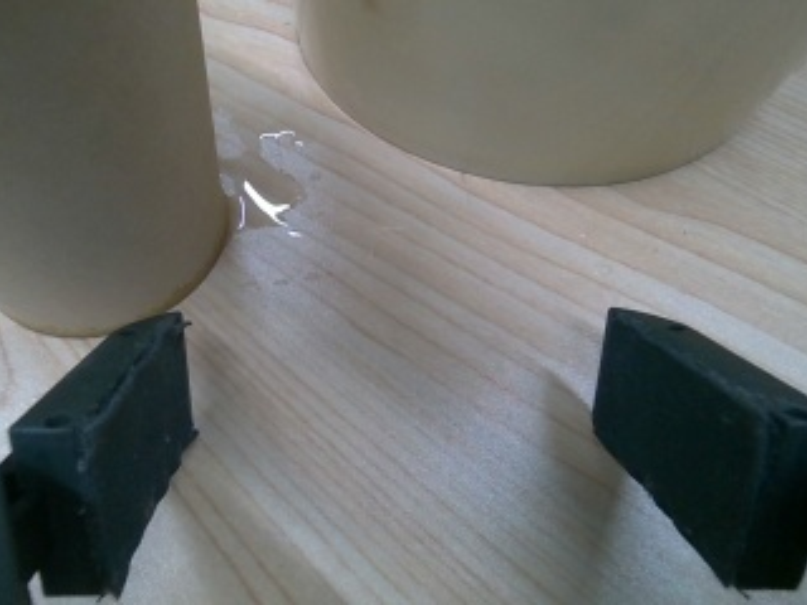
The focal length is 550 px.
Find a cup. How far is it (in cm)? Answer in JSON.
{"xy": [568, 76], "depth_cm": 10.5}
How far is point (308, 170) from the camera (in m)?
0.134
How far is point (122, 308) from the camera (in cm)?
10.7
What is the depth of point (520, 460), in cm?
9.9
